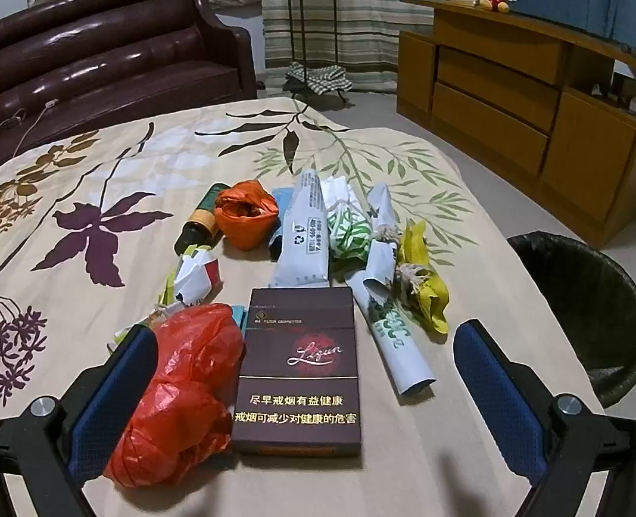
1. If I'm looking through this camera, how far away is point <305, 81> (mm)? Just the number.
1887
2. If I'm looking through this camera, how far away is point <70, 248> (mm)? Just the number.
253
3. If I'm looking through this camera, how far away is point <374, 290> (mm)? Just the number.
189
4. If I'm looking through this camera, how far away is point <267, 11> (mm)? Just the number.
1965
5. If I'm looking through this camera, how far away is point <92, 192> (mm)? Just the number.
317
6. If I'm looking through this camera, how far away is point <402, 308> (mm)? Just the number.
209
